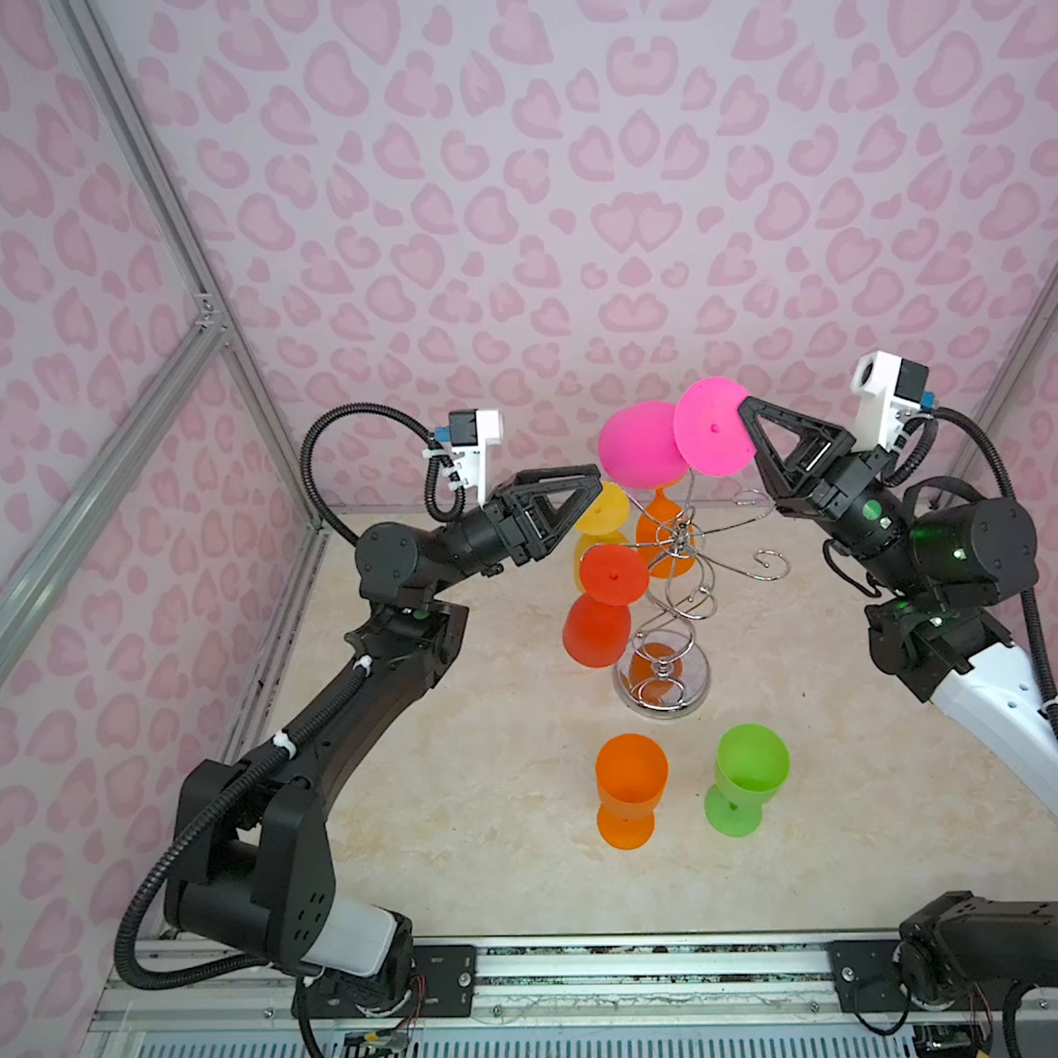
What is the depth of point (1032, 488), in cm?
102.9
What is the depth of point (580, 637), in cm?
82.6
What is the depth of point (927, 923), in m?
0.645
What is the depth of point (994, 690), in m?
0.480
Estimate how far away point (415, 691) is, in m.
0.593
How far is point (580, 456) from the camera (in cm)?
117.9
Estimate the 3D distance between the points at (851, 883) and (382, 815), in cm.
60.7
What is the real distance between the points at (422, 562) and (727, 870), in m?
0.568
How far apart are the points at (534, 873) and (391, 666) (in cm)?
41.5
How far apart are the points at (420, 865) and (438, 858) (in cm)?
2.4
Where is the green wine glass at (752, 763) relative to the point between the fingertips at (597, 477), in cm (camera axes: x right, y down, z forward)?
18.8, 32.3, 17.6
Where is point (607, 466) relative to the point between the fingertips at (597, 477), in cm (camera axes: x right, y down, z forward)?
1.0, -1.5, 3.2
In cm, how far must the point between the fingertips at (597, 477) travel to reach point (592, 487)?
3.8
